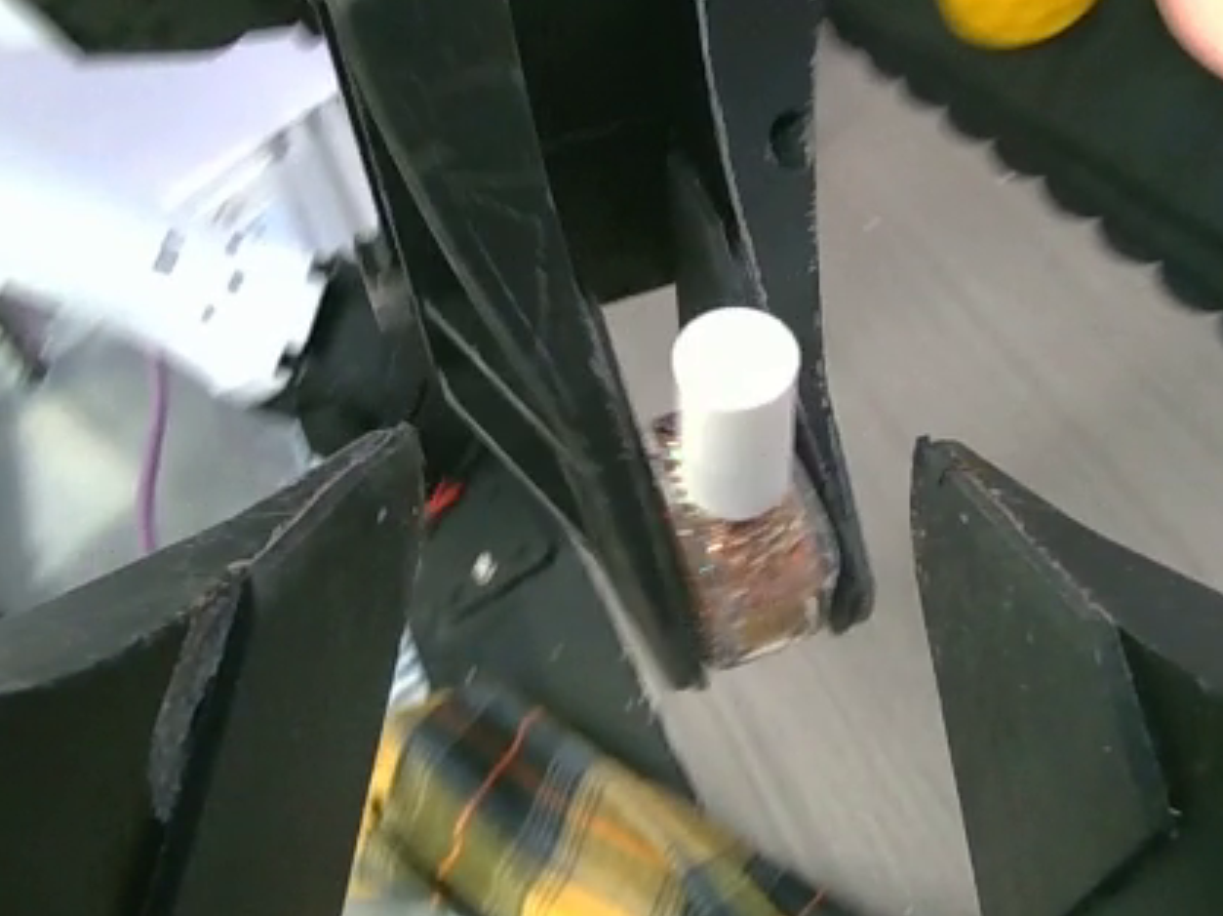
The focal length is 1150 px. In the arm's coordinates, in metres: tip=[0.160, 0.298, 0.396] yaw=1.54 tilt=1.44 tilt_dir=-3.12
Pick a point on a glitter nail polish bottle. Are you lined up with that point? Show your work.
Glitter nail polish bottle: pixel (750, 522)
Where the gripper would land if it went straight down: (691, 492)
Gap right in the picture ≈ 0.005 m
Gap up in the picture ≈ -0.001 m
Picture right, in the arm's axes = (cos(yaw), sin(yaw)) = (cos(1.54), sin(1.54)) = (0.031, 1.000)
Picture up, in the arm's axes = (-sin(yaw), cos(yaw)) = (-1.000, 0.031)
Move = gap right · picture right + gap up · picture up = 0.005 · (0.031, 1.000) + (-0.001) · (-1.000, 0.031) = (0.001, 0.005) m
Goal = tip + move = (0.160, 0.298) + (0.001, 0.005) = (0.161, 0.303) m
Length of the move = √(0.001² + 0.005²) = 0.005 m
Lined up (within 0.02 m)? 0.005 < 0.02, so yes
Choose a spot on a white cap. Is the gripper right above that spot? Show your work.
White cap: pixel (738, 355)
Where the gripper would land if it went straight down: (691, 492)
Gap right in the picture ≈ 0.014 m
Gap up in the picture ≈ 0.008 m
Picture right, in the arm's axes = (cos(yaw), sin(yaw)) = (cos(1.54), sin(1.54)) = (0.031, 1.000)
Picture up, in the arm's axes = (-sin(yaw), cos(yaw)) = (-1.000, 0.031)
Move = gap right · picture right + gap up · picture up = 0.014 · (0.031, 1.000) + 0.008 · (-1.000, 0.031) = (-0.008, 0.014) m
Goal = tip + move = (0.160, 0.298) + (-0.008, 0.014) = (0.152, 0.312) m
Length of the move = √((-0.008)² + 0.014²) = 0.016 m
Lined up (within 0.02 m)? 0.016 < 0.02, so yes
